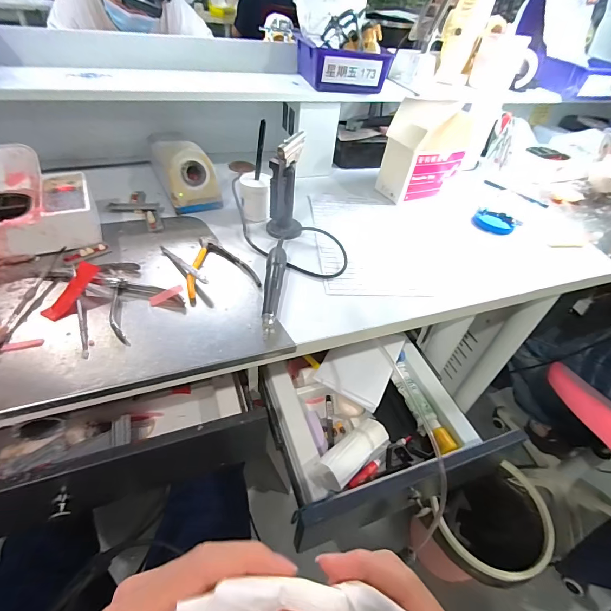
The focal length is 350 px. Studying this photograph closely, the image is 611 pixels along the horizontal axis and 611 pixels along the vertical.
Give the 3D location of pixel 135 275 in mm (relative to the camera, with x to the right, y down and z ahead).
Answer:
(-231, -40, 474)

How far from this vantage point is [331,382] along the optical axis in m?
0.546

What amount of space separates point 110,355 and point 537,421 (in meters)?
1.306

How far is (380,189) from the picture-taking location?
75.3 cm

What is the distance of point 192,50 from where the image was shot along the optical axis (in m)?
0.737

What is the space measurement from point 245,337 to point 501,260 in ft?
1.565

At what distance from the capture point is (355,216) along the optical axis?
690 mm

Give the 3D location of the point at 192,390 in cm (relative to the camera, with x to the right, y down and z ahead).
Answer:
(-17.3, 12.9, 53.4)

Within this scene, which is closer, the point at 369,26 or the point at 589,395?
the point at 369,26

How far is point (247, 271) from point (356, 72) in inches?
17.38

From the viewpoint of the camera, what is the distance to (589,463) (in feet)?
3.512

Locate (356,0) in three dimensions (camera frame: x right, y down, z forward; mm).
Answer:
(102, -611, 702)

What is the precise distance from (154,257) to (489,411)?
53.67 inches

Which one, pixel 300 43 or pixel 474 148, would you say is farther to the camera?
pixel 474 148

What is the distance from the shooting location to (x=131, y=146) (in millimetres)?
792

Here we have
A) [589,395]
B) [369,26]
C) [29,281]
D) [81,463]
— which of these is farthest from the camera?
[589,395]

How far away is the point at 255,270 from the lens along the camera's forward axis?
529 millimetres

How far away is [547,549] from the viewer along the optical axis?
800mm

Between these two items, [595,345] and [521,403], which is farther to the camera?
[521,403]

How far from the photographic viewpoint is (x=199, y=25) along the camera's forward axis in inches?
49.19

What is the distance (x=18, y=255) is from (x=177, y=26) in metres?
1.180

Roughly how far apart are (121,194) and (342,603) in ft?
2.334

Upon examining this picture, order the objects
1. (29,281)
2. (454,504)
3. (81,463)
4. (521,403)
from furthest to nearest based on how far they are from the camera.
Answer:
(521,403) > (454,504) > (29,281) > (81,463)
